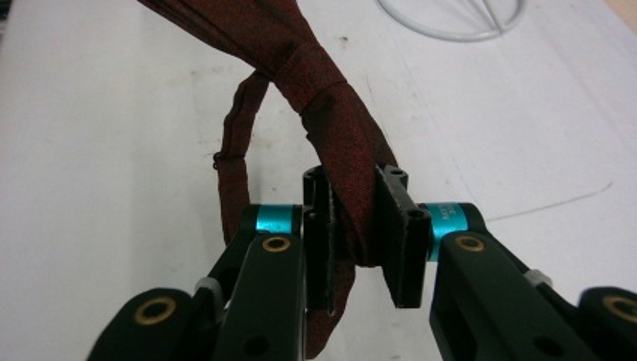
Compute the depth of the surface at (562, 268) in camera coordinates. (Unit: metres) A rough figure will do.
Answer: The camera is 0.18 metres from the surface at (562, 268).
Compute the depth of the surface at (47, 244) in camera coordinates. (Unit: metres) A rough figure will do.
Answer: The camera is 0.18 metres from the surface at (47, 244).
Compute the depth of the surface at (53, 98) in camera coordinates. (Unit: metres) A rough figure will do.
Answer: The camera is 0.23 metres from the surface at (53, 98).
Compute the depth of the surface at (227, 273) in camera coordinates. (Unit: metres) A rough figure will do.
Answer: The camera is 0.07 metres from the surface at (227, 273).
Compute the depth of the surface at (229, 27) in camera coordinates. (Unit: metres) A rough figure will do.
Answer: The camera is 0.08 metres from the surface at (229, 27).
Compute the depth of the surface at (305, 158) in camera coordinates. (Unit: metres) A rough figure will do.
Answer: The camera is 0.21 metres from the surface at (305, 158).
